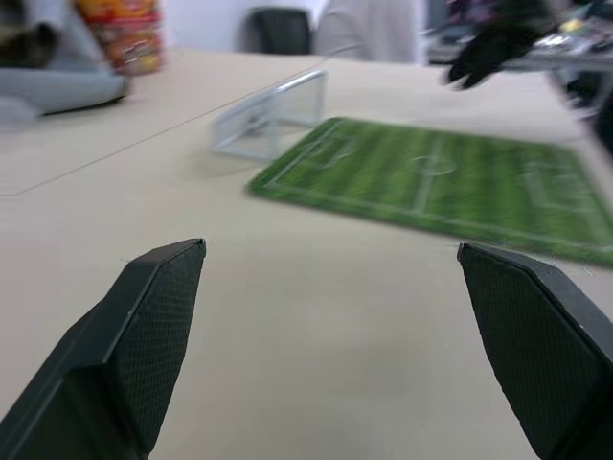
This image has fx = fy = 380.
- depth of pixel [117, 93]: 16.9 inches.
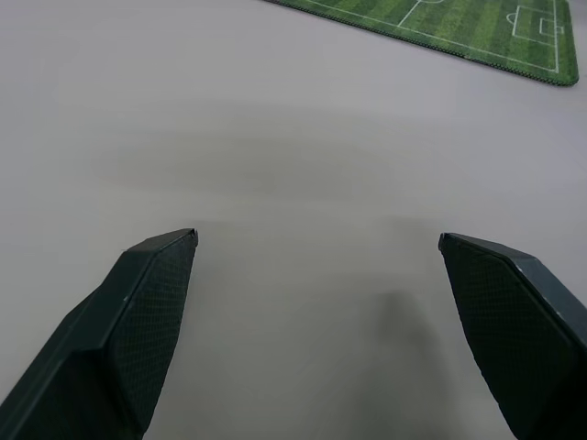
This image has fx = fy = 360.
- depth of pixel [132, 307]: 2.5 inches.
